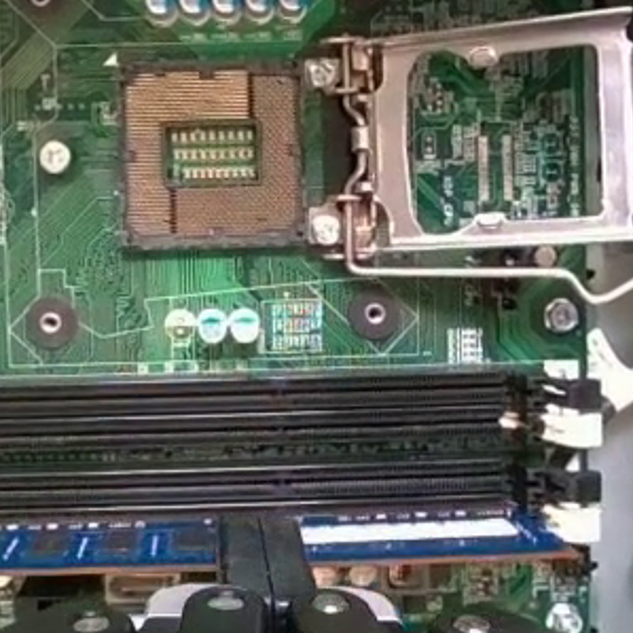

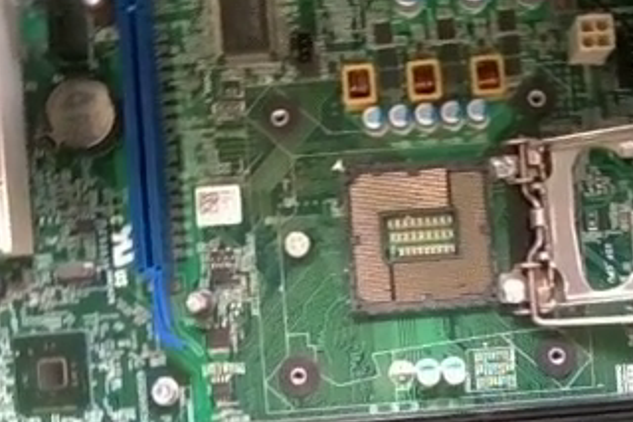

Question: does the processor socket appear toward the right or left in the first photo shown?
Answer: left

